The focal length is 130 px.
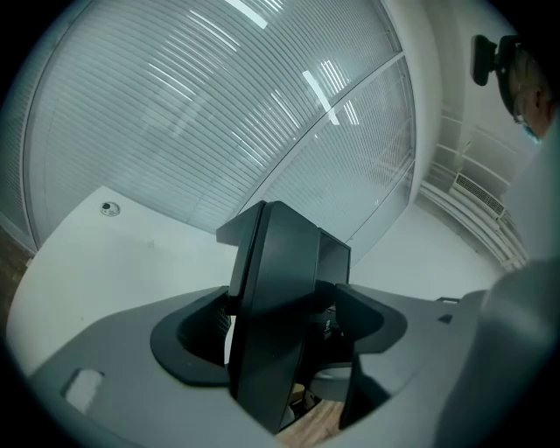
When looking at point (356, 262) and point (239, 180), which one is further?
point (356, 262)

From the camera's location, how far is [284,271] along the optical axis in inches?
3.70

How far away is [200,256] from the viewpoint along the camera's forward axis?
390mm

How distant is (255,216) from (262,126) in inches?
17.42

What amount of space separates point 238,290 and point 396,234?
255.0cm

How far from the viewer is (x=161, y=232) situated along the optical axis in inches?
12.66

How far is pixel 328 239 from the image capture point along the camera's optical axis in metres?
0.12

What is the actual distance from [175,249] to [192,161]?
283 mm

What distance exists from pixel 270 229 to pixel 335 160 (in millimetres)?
678

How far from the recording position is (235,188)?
490 millimetres

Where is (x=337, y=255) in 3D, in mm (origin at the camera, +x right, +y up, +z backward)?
(59, -34, -129)

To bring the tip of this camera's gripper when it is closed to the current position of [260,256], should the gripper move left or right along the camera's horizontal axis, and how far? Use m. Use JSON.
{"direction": "left", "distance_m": 0.022}

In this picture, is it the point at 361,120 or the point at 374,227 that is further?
the point at 374,227

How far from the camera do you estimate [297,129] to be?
17.61 inches

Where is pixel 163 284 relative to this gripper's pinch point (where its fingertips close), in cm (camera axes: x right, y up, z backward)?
(-27.8, -8.8, -11.7)

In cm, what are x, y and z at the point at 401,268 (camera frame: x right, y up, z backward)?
(186.3, -69.5, -156.9)

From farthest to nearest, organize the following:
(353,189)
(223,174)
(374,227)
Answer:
(374,227)
(353,189)
(223,174)

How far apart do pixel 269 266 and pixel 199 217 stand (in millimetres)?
515

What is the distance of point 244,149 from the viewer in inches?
16.39

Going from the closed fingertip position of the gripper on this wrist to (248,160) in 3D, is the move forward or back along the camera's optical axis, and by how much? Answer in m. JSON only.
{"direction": "forward", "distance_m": 0.337}

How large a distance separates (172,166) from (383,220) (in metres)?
2.02

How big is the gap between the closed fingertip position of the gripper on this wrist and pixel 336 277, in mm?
50

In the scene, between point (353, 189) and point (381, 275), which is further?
point (381, 275)

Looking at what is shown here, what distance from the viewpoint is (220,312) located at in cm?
8.0

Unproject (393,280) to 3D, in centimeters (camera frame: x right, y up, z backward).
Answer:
(171.7, -87.3, -156.5)

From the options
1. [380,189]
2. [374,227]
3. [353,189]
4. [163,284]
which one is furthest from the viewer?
[374,227]

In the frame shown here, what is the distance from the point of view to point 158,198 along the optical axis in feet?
1.20
